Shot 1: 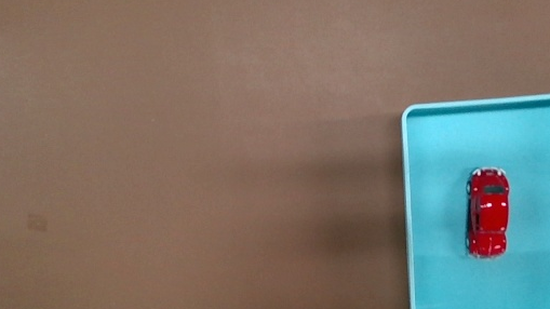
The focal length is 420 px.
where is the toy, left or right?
right
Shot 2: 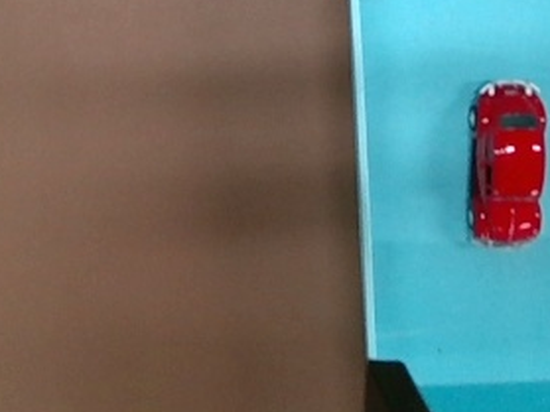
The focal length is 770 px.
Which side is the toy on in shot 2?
right
